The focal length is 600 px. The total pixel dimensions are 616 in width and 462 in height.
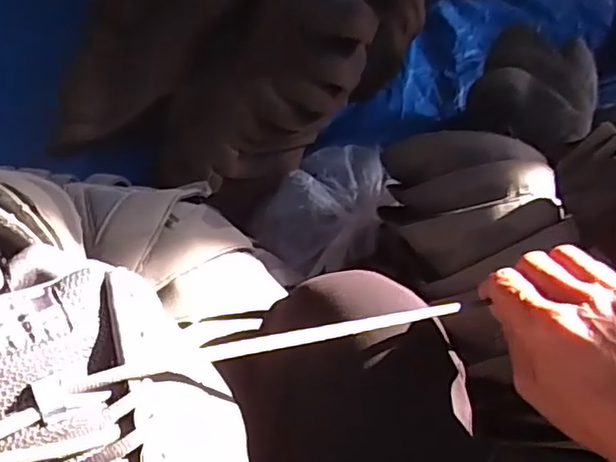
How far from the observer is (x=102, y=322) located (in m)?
0.26

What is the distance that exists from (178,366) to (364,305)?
0.13 m

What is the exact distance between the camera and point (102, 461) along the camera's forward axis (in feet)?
0.78

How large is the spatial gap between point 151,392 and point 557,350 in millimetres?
205

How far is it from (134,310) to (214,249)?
18.9cm

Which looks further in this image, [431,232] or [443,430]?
[431,232]

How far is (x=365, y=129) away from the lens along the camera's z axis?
104.1 centimetres

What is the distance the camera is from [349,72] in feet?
2.90

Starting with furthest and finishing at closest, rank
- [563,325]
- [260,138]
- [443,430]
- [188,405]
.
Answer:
[260,138] > [443,430] > [563,325] > [188,405]

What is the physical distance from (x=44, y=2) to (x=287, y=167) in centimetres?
86.2

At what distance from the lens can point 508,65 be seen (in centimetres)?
94.6

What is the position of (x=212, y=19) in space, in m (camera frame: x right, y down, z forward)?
(-0.144, -0.304, 0.900)

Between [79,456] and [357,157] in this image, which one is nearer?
[79,456]

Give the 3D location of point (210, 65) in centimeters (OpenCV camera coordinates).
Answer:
(-14.5, -23.4, 88.3)

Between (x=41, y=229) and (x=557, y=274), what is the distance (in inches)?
11.38

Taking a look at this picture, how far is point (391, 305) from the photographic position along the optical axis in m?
0.37

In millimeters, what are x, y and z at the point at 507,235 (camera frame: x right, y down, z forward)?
(187, 8, 598)

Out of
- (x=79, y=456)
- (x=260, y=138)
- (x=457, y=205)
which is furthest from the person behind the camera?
(x=260, y=138)

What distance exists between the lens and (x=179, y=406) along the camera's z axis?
26.9 centimetres

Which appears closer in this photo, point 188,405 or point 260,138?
point 188,405

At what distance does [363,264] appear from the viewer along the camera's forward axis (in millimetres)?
802

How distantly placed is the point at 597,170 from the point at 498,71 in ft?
0.96

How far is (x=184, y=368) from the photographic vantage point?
0.938 ft
